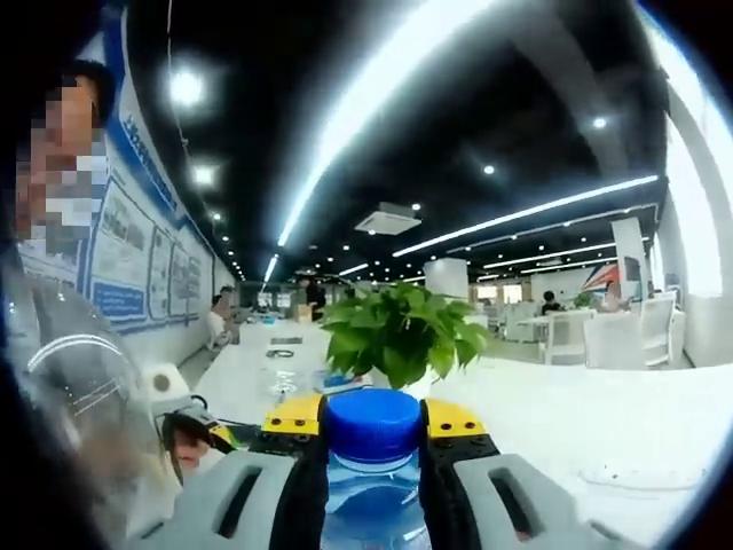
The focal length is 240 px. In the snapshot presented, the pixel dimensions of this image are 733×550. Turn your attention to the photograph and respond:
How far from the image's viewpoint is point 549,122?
5.485 ft

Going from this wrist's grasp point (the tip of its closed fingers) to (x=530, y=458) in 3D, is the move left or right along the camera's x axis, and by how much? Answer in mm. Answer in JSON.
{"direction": "right", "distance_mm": 241}

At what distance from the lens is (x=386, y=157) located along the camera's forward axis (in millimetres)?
2678

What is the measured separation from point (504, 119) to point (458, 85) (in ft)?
2.181

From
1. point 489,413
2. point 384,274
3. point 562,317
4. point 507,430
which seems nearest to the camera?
point 507,430

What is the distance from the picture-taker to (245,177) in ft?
9.160

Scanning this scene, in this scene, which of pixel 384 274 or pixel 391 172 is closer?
pixel 391 172

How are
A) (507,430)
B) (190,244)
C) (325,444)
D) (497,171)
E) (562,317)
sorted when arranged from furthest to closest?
(190,244) > (497,171) > (562,317) > (507,430) > (325,444)

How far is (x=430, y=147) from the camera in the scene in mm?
2449

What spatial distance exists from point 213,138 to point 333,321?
9.589ft

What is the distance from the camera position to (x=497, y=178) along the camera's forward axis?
2810 mm

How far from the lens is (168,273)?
2530 millimetres

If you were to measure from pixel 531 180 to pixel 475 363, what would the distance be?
305.5cm

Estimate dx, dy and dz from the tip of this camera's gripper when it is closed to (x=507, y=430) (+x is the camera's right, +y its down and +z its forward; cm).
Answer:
(25.6, 24.5, 24.3)

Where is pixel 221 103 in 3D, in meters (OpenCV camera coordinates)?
(-1.534, -1.776, 1.541)

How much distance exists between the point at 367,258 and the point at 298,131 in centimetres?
360.9

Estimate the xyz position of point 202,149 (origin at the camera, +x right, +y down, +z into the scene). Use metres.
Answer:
(-2.153, -1.644, 2.090)

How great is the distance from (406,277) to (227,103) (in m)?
4.716

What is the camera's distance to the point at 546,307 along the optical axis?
3070 mm

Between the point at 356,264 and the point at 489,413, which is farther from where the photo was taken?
the point at 356,264

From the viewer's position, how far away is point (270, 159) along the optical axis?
2536 mm

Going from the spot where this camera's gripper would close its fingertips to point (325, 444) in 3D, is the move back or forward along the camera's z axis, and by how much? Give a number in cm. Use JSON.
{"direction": "back", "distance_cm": 5.0}

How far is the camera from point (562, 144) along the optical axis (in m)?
1.905

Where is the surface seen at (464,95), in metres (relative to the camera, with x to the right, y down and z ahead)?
(0.831, -1.751, 1.665)

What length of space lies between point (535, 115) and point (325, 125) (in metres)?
2.225

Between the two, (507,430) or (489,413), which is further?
(489,413)

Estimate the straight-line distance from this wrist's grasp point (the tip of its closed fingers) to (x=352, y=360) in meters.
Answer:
0.329
